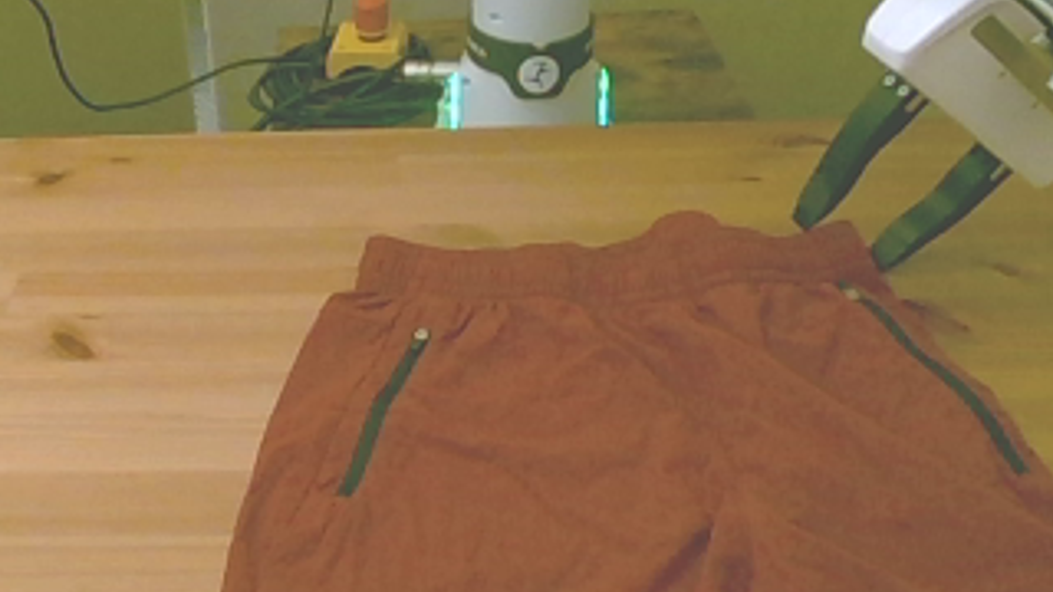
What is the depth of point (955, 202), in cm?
78.4
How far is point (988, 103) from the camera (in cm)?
72.9
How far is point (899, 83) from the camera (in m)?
0.72
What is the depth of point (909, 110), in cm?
72.1
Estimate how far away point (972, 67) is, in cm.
70.7
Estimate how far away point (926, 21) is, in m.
0.68
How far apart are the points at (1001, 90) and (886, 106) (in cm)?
6.7
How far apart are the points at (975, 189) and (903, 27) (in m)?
0.15
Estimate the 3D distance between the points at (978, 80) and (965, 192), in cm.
9.3
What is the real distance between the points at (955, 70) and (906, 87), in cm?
2.6
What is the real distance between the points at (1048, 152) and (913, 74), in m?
0.14
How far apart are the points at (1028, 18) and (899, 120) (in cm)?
8.3
